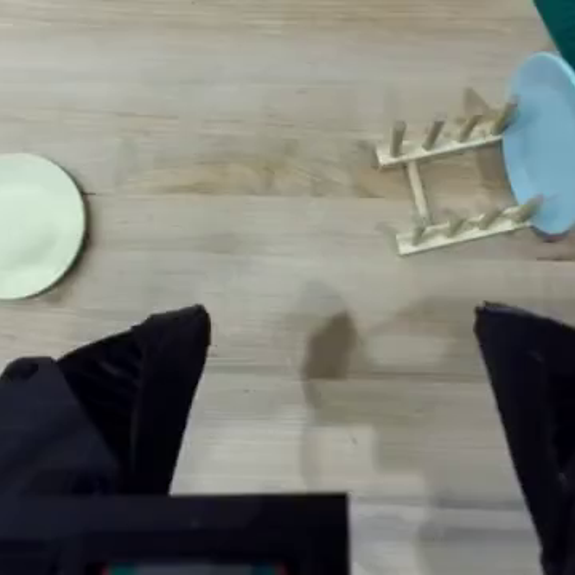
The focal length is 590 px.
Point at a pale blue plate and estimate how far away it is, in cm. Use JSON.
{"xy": [550, 154], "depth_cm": 37.6}
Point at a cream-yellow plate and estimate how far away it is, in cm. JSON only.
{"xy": [15, 221], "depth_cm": 45.3}
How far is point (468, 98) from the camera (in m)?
0.45
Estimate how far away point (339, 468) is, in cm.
42.3
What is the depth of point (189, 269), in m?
0.45
